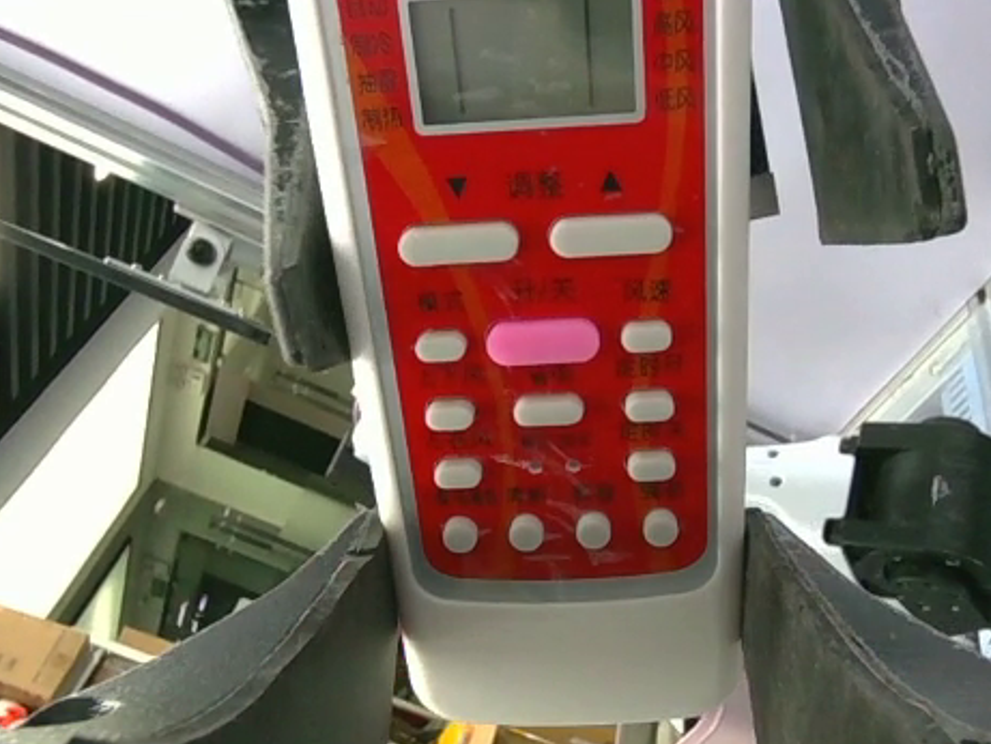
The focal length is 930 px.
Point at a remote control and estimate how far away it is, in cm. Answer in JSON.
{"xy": [527, 33], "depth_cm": 10.8}
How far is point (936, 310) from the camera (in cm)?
74.0
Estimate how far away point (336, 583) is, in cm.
10.7
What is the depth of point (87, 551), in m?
4.061
